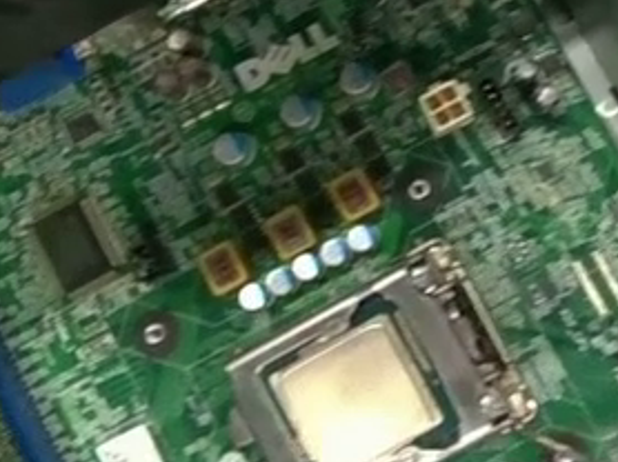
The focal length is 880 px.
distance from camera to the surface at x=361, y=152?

8.8 in

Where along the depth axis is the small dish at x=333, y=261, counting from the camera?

no small dish in this image

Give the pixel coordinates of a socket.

x=376, y=380

